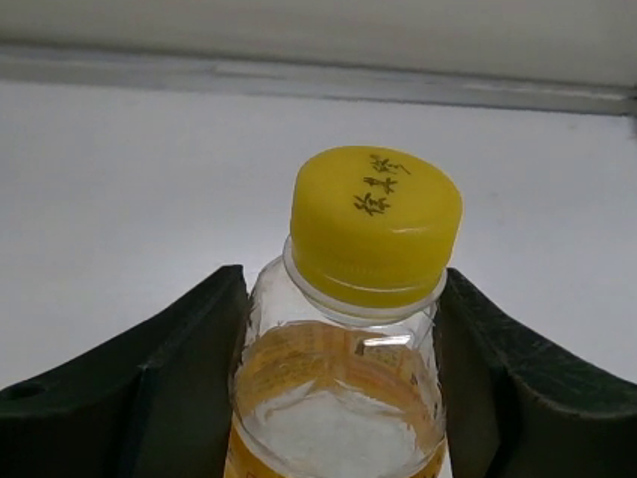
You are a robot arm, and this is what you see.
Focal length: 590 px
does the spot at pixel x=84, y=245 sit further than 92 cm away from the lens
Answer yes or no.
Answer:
No.
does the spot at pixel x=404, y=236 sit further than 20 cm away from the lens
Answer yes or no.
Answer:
No.
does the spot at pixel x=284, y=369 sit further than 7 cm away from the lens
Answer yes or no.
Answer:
Yes.
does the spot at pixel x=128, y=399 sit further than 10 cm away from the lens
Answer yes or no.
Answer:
No.
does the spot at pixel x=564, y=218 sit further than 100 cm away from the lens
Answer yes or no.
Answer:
No.
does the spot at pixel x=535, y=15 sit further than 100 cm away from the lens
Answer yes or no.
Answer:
No.
